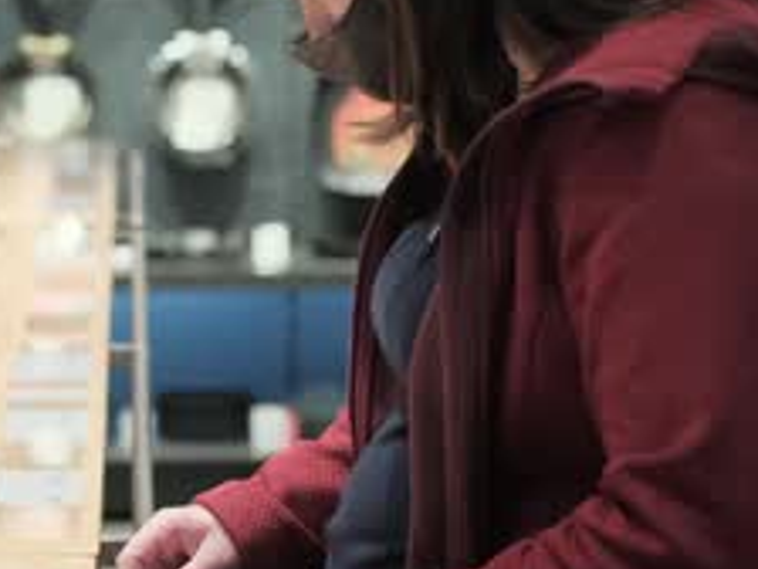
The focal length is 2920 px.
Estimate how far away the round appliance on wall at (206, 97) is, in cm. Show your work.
Edges: (201, 29), (201, 167)
True span ≈ 30.8 cm
Apparent span = 167 - 29 = 138 px
Depth = focal length * true span / apparent span = 2920 * 30.8 / 138 = 651.7 cm
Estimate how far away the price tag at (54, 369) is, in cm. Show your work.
Edges: (13, 365), (97, 367)
True span ≈ 10.7 cm
Apparent span = sqrt((97 - 13)^2 + (367 - 365)^2) = 84 px
Depth = focal length * true span / apparent span = 2920 * 10.7 / 84 = 372.0 cm
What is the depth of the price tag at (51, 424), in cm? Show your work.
Edges: (5, 424), (88, 424)
True span ≈ 9.6 cm
Apparent span = 88 - 5 = 83 px
Depth = focal length * true span / apparent span = 2920 * 9.6 / 83 = 337.7 cm
